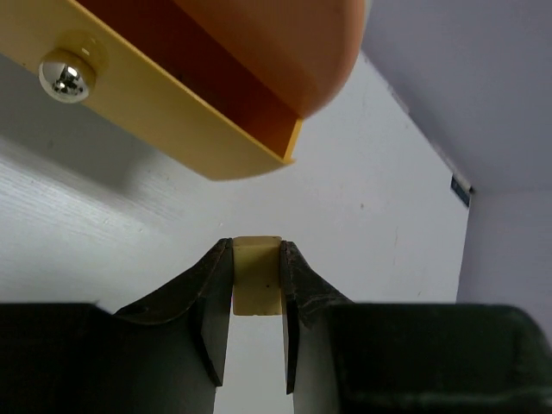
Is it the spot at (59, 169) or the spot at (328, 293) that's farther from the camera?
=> spot at (59, 169)
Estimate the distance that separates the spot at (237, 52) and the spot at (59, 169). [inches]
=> 7.4
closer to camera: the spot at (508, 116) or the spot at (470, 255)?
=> spot at (508, 116)
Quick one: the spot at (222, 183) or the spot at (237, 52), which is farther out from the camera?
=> spot at (222, 183)
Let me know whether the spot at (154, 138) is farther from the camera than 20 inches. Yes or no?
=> No.
